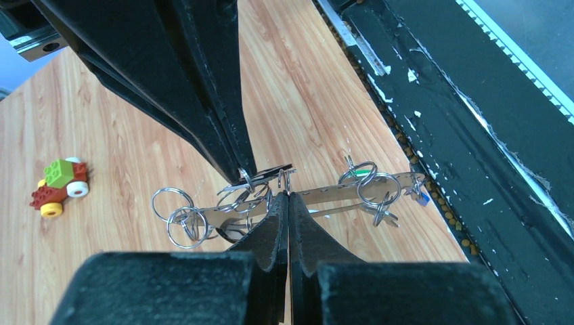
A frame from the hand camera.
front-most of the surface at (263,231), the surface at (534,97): The surface at (263,231).
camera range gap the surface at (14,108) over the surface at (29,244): 0.135 m.
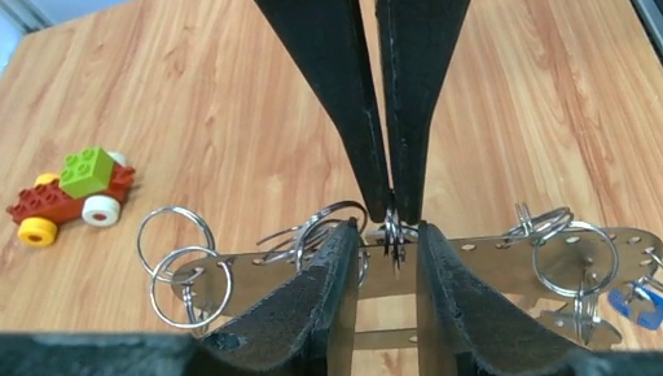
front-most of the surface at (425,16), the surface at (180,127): The surface at (425,16).
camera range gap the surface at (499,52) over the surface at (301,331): 0.348 m.
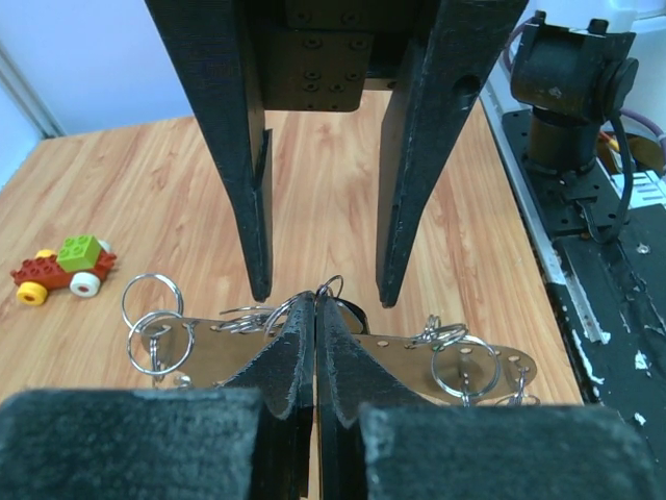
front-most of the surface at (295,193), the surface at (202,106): The surface at (202,106).
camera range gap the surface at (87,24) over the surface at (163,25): 0.572 m.
